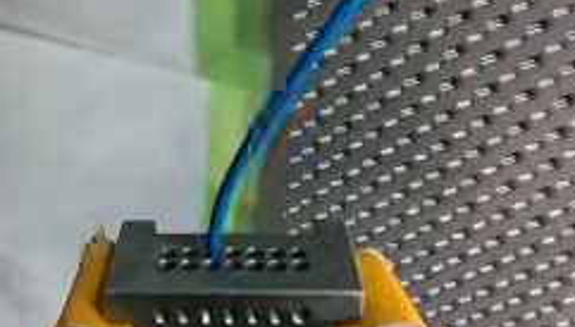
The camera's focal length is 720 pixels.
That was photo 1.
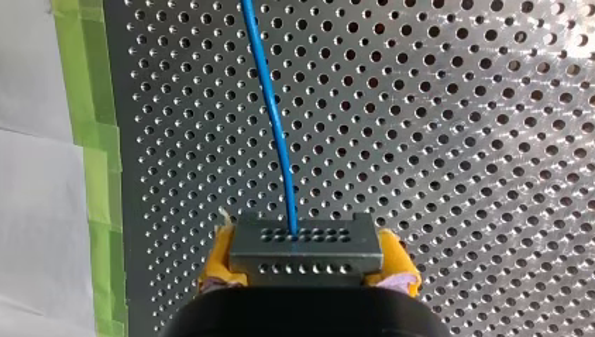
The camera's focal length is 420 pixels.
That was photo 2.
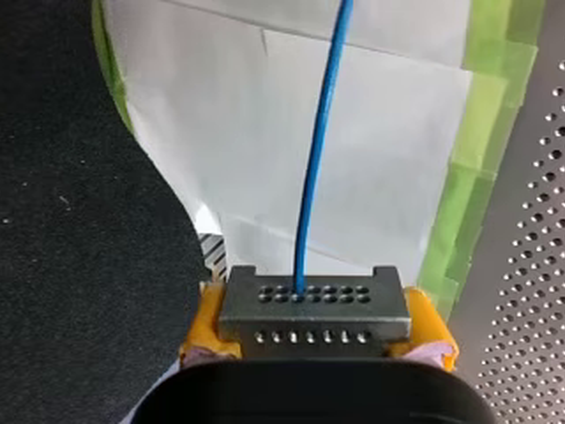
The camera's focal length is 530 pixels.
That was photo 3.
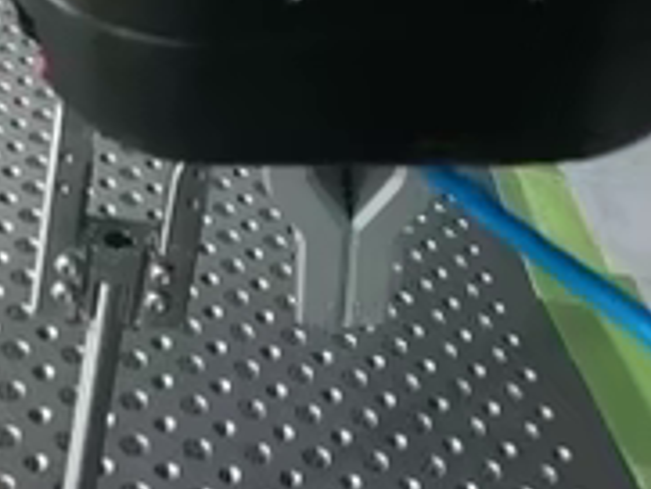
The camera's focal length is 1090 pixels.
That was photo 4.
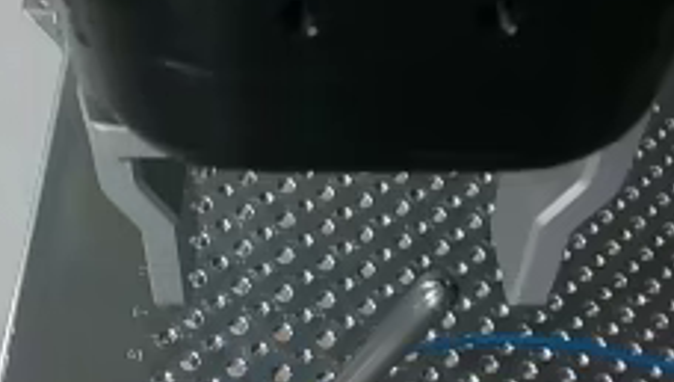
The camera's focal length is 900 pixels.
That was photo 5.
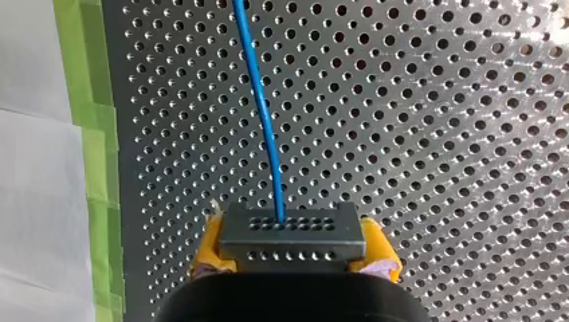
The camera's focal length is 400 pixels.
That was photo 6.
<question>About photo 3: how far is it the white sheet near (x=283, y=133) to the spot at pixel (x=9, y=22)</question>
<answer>27.9 centimetres</answer>
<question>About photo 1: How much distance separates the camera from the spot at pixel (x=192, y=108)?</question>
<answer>49.4 centimetres</answer>
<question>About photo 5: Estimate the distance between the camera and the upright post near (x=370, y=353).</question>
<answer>26.3 centimetres</answer>
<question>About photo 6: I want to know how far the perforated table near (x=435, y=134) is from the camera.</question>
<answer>34.1 centimetres</answer>
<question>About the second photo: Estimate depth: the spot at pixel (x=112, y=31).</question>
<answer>37.6 centimetres</answer>
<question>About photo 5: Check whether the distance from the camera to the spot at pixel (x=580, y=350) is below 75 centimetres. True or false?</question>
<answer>true</answer>
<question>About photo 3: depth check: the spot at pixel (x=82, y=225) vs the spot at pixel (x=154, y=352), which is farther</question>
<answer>the spot at pixel (x=154, y=352)</answer>
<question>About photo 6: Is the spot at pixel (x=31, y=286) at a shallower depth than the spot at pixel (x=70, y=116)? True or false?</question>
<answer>false</answer>
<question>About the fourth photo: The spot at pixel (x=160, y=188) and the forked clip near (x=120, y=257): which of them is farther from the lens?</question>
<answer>the spot at pixel (x=160, y=188)</answer>
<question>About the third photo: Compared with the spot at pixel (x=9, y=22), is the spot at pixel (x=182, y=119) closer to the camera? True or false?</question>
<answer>false</answer>
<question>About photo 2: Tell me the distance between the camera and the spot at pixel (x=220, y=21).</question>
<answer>35.2 centimetres</answer>
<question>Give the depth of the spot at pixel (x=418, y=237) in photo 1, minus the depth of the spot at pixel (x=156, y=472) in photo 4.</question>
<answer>14.4 centimetres</answer>
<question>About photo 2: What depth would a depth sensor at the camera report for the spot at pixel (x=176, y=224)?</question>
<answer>42.7 centimetres</answer>
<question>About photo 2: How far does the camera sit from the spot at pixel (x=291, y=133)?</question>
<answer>36.9 centimetres</answer>
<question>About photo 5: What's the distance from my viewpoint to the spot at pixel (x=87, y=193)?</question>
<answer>39.8 centimetres</answer>
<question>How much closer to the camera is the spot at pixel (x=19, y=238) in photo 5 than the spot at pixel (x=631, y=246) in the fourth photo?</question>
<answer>14.1 centimetres</answer>
